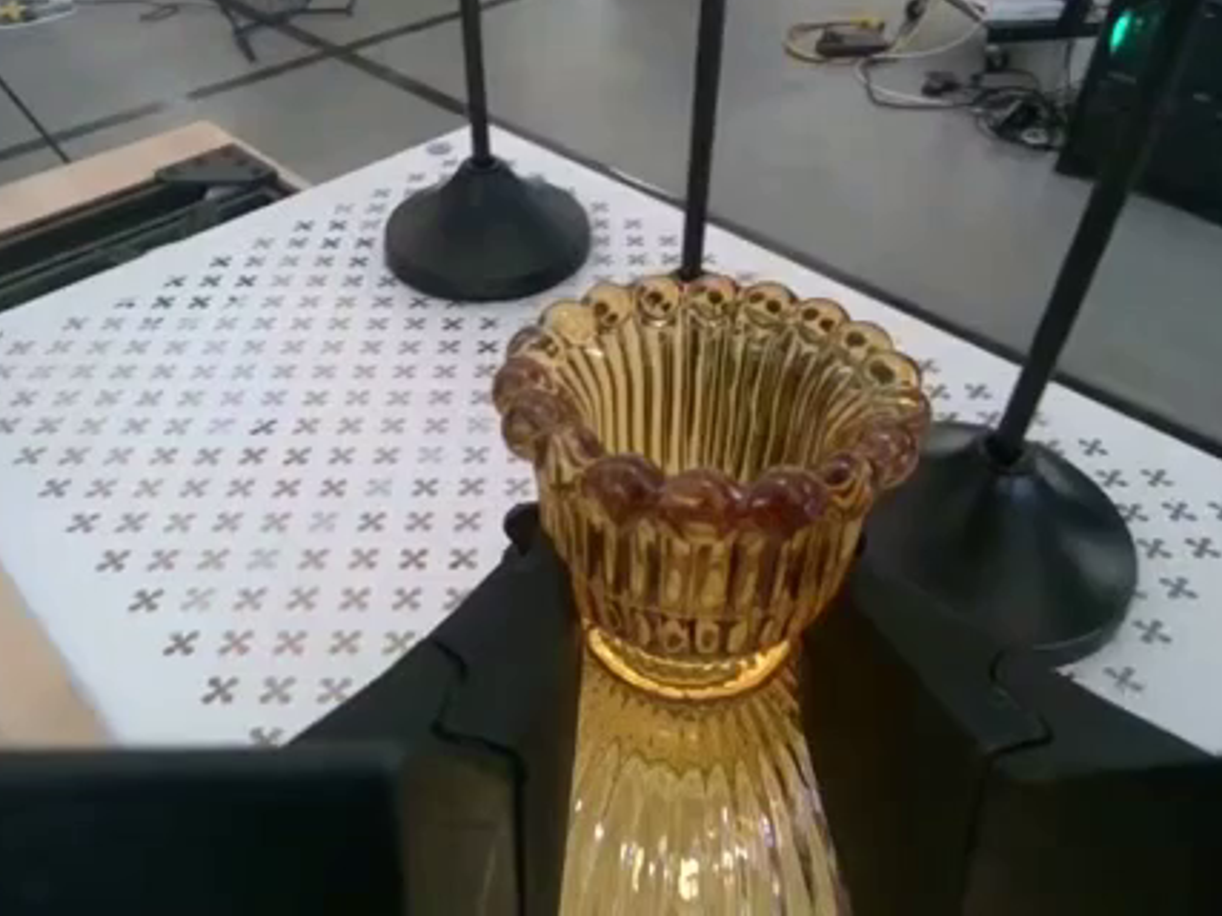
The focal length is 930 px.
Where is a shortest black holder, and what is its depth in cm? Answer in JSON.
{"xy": [493, 230], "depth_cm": 28.6}
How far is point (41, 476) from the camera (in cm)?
22.7
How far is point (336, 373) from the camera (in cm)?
25.7
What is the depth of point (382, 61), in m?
2.83
